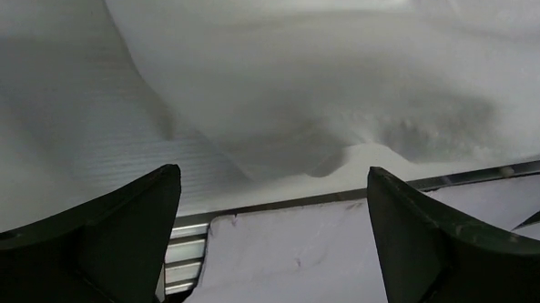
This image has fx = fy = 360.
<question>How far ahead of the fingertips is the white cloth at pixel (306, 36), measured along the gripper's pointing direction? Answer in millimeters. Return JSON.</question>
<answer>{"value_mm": 29}</answer>
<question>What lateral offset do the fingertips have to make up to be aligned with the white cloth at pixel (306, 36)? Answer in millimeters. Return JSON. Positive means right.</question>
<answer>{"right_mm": 13}</answer>
